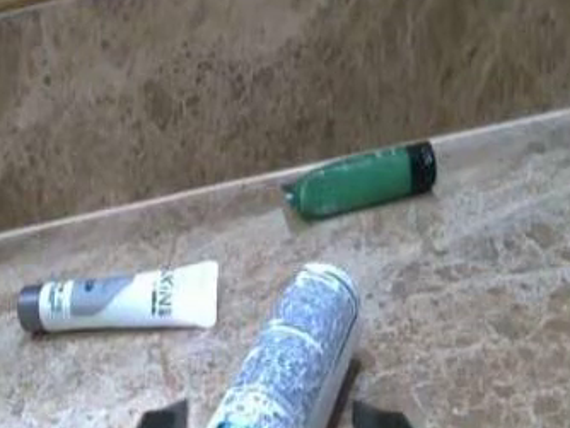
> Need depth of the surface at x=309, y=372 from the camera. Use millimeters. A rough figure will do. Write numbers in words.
Two hundred fourteen millimetres.
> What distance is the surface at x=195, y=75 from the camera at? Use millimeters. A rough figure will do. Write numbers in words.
Four hundred five millimetres.
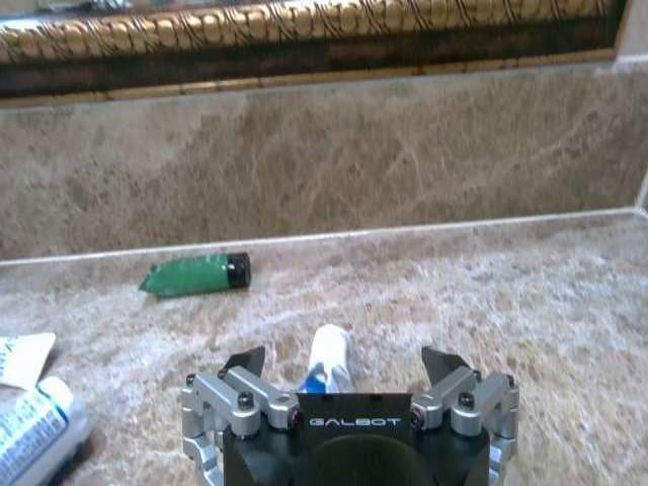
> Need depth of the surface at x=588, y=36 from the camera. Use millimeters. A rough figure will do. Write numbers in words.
Three hundred three millimetres.
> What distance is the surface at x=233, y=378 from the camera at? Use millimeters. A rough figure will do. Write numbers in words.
One hundred fifty-five millimetres.
